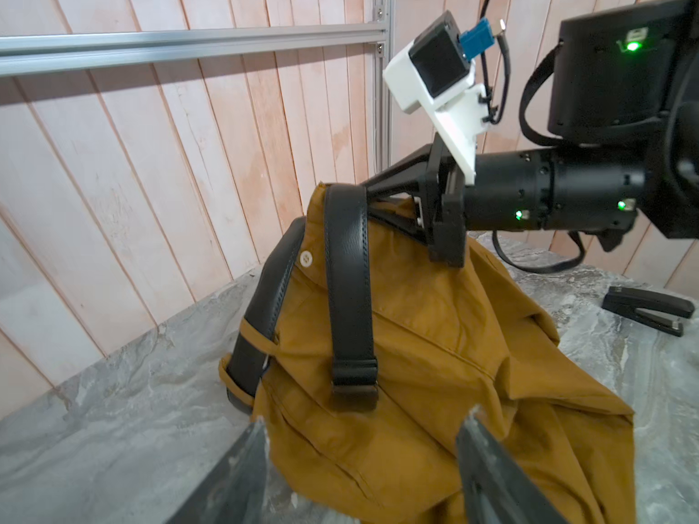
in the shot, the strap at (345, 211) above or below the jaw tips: Above.
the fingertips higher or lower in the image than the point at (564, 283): Lower.
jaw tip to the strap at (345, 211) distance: 16.7 cm.
